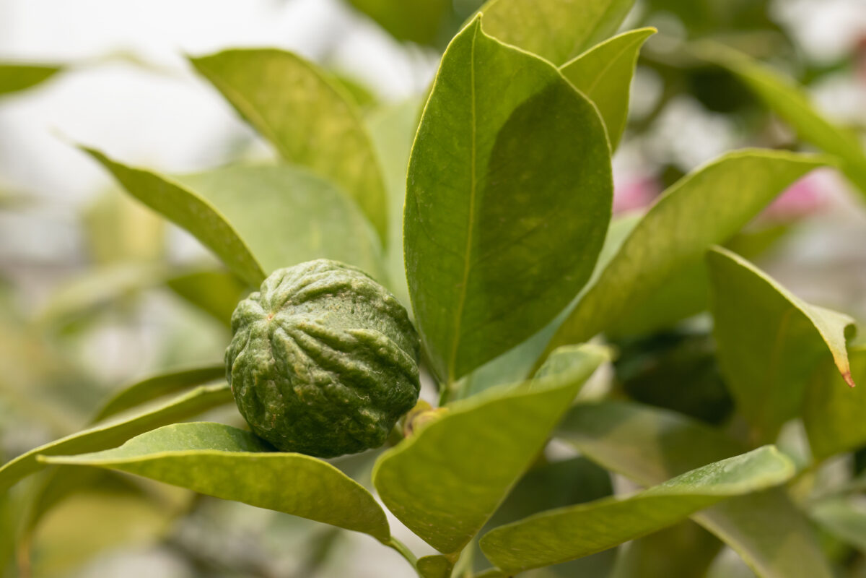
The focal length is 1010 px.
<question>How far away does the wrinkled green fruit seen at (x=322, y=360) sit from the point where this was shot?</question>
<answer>Somewhere near 0.208 m.</answer>
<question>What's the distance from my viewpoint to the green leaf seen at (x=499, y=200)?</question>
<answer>Somewhere near 0.223 m.</answer>
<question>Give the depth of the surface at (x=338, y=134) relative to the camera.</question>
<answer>That's 0.290 m.</answer>
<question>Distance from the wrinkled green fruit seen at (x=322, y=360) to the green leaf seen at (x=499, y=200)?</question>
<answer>Approximately 0.053 m.</answer>
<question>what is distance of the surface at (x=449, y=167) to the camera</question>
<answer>0.217 m, roughly.</answer>
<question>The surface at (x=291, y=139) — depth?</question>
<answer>It's 0.294 m away.</answer>
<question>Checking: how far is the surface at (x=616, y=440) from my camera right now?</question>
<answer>The depth is 0.270 m.</answer>
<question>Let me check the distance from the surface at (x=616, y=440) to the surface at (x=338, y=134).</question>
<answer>0.115 m or so.</answer>
